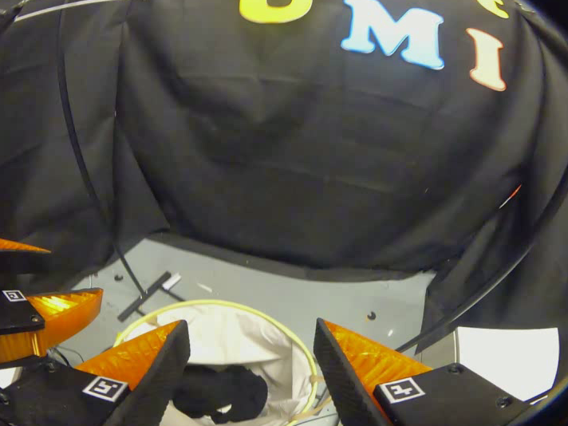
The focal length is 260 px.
Need the camera-distance difference: the surface at (222, 79) minus the surface at (364, 364). (Unit: m) 0.656
Okay, the surface at (226, 244) versus the surface at (76, 195): which one's closer to the camera? surface at (76, 195)
What's the spatial distance between the surface at (186, 246) and the surface at (158, 226) (m)? 0.209
Find the distance between the surface at (158, 127) and the surface at (364, 364). (Unit: m) 1.021
